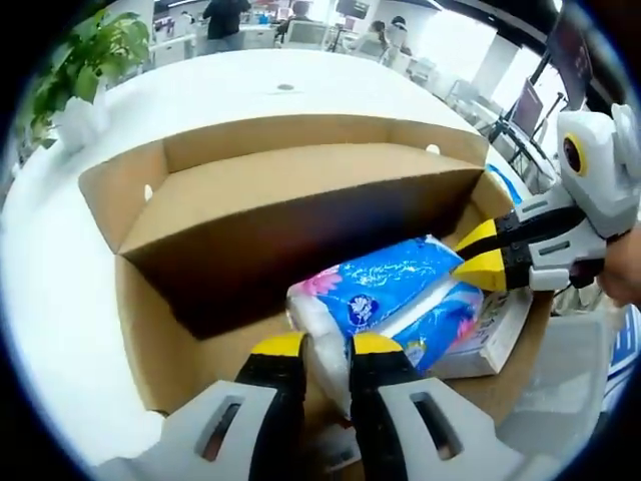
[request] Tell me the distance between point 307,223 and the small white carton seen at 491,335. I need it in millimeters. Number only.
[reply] 147
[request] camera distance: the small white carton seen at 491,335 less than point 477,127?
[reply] Yep.
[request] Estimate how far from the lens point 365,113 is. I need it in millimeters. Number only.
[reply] 349
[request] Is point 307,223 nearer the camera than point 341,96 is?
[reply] Yep.
